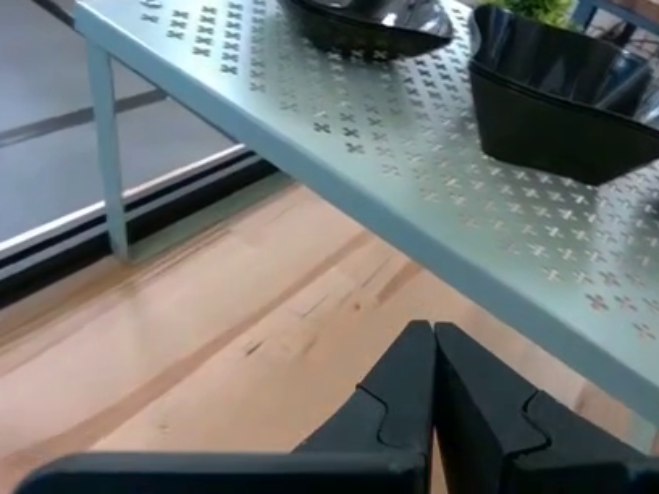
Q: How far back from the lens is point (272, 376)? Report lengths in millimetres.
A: 293
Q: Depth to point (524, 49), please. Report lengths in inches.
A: 9.5
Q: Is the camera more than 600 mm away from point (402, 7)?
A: No.
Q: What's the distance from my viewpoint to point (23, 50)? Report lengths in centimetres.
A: 218.5
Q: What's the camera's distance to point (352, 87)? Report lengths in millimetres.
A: 228
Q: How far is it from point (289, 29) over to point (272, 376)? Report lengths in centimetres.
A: 18.1
